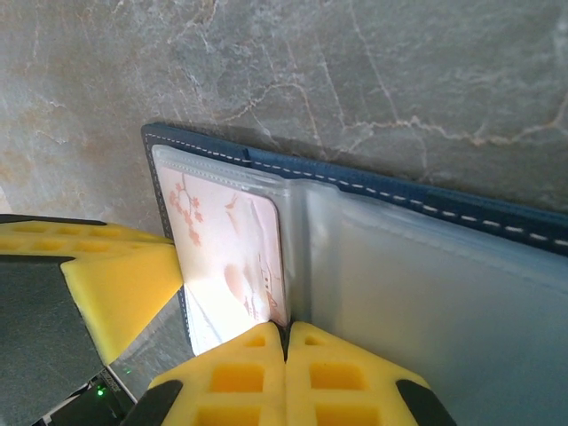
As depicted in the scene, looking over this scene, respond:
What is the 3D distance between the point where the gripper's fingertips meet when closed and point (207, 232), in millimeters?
40

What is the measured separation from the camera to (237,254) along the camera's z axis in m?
0.099

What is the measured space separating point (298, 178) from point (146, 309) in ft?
0.245

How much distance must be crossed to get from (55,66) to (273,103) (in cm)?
14.4

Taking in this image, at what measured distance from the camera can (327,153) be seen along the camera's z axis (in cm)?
7.3

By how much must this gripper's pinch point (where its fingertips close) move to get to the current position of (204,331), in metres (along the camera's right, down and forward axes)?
(-0.033, 0.012, 0.041)

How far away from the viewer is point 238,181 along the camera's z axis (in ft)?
0.293

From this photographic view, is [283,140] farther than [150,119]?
No

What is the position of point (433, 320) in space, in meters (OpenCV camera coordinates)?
(0.028, 0.021, 0.066)

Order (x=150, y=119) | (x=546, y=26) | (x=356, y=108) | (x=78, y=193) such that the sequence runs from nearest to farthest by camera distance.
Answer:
(x=546, y=26) < (x=356, y=108) < (x=150, y=119) < (x=78, y=193)

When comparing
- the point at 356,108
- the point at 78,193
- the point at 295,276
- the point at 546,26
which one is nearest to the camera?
the point at 546,26

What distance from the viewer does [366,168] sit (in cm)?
6.8

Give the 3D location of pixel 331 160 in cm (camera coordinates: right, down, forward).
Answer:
(0.9, -1.1, 7.3)

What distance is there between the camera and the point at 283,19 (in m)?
0.069

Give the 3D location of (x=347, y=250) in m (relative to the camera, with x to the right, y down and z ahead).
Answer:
(0.013, 0.009, 0.075)

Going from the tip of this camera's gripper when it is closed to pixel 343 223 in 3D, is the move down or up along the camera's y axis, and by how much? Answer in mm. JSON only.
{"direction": "up", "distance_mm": 32}

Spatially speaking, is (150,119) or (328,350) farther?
(150,119)

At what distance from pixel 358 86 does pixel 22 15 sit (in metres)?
0.191

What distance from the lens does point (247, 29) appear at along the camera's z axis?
0.249ft

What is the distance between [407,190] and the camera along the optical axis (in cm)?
6.2

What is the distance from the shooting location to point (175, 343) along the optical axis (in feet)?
0.638

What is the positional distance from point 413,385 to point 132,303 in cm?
8.9

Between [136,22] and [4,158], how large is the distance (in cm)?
36.1

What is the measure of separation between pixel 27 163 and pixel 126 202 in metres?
0.195

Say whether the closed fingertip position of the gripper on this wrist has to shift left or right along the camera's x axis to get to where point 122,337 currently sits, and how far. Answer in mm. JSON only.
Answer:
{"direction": "left", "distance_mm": 52}

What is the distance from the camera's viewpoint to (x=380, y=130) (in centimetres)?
6.3

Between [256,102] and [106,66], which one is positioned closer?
[256,102]
